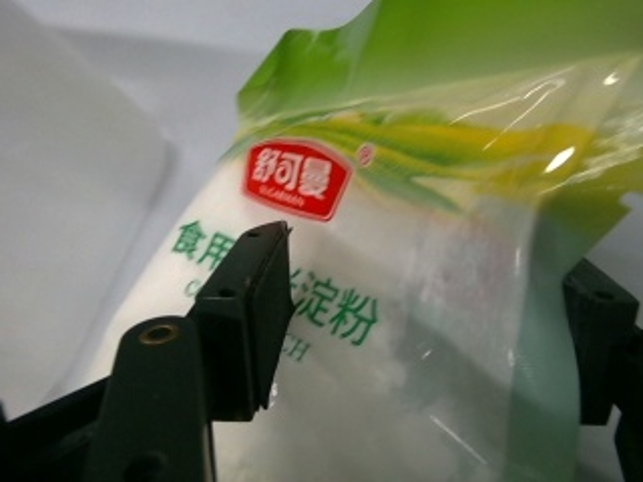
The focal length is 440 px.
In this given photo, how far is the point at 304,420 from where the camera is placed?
8.0 cm

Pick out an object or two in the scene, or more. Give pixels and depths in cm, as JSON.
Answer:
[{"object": "bag", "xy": [435, 332], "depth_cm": 7.5}]

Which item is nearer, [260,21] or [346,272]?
[346,272]

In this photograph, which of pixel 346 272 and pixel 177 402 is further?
pixel 346 272

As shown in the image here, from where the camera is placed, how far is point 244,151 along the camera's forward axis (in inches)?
4.70

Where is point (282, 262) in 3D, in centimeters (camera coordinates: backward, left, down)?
(-8.9, 0.8, 0.4)

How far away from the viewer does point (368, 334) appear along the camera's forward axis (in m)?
0.080

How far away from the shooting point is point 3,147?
0.444ft

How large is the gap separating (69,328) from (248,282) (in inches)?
5.25

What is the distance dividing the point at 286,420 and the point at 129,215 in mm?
131

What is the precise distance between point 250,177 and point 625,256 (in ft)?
0.333

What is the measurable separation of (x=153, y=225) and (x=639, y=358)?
0.171m

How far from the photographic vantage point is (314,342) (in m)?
0.084

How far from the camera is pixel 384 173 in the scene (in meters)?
0.090

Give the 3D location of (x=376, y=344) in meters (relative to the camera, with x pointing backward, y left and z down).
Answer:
(-0.079, -0.010, 0.019)

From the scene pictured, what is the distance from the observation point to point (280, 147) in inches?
4.24

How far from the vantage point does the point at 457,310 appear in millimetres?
75

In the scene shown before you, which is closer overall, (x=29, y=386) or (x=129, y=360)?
(x=129, y=360)
